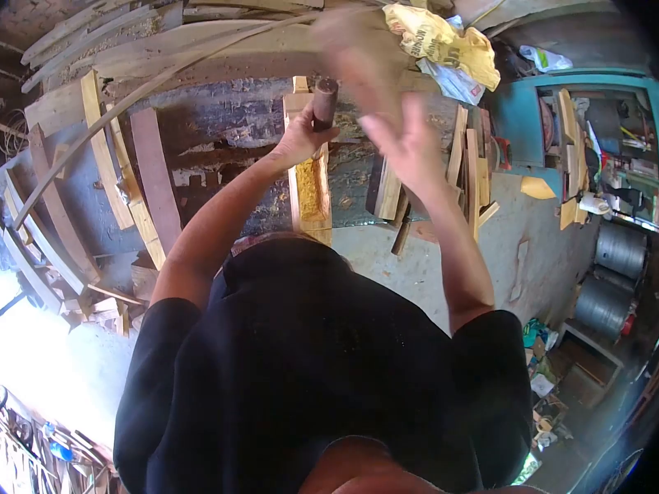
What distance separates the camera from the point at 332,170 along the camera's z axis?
1.990 feet

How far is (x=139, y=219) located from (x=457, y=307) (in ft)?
2.24

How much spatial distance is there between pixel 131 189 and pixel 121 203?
48 mm

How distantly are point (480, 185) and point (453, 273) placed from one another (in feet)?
1.81

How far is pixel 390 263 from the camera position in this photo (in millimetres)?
1535

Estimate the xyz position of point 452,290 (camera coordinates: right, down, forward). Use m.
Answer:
(0.182, 0.063, 0.341)

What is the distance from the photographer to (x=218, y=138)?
51.3 cm

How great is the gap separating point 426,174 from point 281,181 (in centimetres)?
38.8

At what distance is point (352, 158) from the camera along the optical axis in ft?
1.99

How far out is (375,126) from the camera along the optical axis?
0.826 feet

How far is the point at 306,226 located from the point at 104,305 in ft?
4.57

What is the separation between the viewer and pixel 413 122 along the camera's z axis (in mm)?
240

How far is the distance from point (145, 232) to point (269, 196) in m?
0.32

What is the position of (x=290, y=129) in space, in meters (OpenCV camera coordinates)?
(-0.056, -0.179, 0.354)

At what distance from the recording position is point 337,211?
63.2cm

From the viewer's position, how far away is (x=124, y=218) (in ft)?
1.53

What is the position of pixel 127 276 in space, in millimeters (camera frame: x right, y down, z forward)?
(-1135, 170, 1092)

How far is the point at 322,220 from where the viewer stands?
585 millimetres
